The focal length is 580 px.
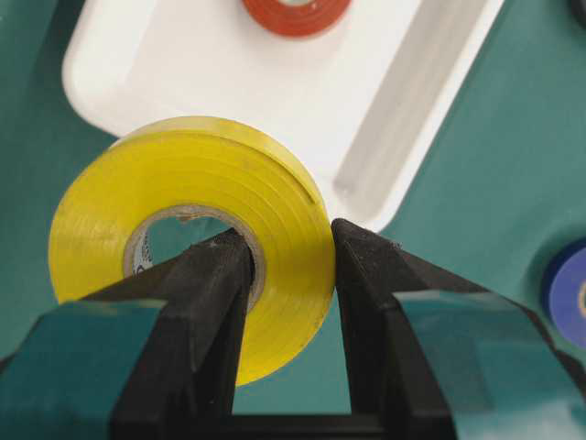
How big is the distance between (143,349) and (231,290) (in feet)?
0.152

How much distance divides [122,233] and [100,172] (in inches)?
0.64

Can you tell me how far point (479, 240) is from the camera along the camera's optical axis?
15.76 inches

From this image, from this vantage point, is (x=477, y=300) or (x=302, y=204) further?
(x=302, y=204)

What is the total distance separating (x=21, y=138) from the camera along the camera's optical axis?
15.82 inches

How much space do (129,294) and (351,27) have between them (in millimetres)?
319

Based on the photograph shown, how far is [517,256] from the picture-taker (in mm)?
400

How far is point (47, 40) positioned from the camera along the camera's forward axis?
1.282ft

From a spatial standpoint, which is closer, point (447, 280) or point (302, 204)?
point (447, 280)

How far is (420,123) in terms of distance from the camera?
35.4 centimetres

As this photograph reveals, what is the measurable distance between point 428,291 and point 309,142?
30.5 cm

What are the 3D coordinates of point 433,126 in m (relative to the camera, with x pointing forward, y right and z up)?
(0.349, 0.089, 0.054)

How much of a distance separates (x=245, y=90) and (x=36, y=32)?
145 mm

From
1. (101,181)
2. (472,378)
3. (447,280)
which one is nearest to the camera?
(472,378)

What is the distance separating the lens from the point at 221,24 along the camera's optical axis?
1.267ft

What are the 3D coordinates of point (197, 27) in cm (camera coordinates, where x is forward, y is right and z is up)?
(38.7, -5.8, 12.5)

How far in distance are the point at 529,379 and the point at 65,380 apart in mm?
57

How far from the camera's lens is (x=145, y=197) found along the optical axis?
14.4cm

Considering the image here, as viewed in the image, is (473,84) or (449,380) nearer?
(449,380)

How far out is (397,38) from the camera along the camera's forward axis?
1.248ft

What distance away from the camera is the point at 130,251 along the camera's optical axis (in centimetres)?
14.8

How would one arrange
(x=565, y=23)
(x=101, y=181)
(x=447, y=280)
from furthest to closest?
(x=565, y=23), (x=101, y=181), (x=447, y=280)

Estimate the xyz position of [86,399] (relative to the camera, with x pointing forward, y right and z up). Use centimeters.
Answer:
(7.0, -2.4, -2.2)
